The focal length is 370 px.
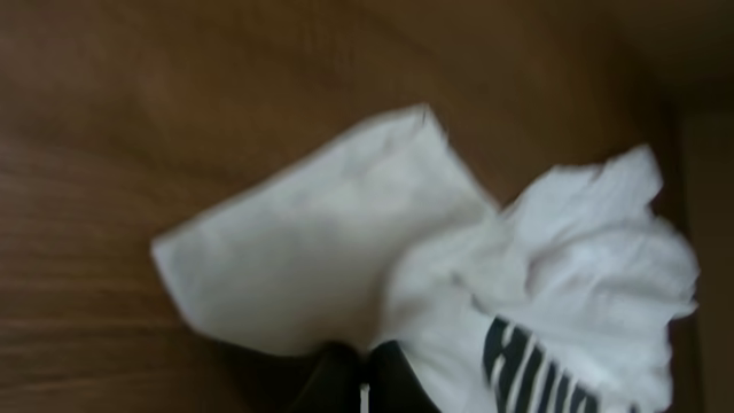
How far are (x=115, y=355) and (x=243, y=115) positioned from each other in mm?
94

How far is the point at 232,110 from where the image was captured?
146mm

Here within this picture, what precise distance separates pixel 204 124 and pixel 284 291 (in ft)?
0.237

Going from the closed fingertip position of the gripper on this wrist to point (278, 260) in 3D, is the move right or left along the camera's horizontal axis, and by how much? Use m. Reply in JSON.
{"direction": "left", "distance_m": 0.036}

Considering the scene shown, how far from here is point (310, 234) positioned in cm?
16.2

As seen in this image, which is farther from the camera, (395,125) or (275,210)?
(395,125)

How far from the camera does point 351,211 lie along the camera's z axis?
177 millimetres

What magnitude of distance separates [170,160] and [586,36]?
1.534 ft

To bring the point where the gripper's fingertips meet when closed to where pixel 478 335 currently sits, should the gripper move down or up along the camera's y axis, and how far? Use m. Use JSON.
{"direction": "down", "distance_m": 0.046}

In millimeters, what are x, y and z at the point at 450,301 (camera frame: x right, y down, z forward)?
(48, 55, 218)

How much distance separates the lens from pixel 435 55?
23.5cm

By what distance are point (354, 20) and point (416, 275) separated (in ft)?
0.455

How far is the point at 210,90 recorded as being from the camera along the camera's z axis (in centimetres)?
14.1

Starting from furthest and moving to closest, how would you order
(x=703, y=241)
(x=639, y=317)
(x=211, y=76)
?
1. (x=703, y=241)
2. (x=639, y=317)
3. (x=211, y=76)

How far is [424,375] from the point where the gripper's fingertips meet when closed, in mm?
122

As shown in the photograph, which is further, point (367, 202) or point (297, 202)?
point (367, 202)

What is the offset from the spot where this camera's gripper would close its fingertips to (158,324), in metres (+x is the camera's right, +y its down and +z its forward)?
(-0.068, 0.005, 0.027)

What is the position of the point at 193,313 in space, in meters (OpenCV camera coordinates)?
(-0.061, 0.037, 0.130)

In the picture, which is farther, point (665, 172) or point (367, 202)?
point (665, 172)

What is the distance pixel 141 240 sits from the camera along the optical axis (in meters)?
0.122

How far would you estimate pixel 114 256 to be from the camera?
11.6 centimetres

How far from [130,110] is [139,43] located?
0.081 ft

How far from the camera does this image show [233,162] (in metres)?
0.144

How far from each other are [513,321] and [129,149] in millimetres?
249

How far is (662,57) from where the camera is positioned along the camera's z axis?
57.3 cm

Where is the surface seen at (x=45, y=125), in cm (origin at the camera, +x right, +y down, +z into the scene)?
(-9.5, -2.4, 10.9)

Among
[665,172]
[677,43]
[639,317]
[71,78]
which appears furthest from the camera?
[665,172]
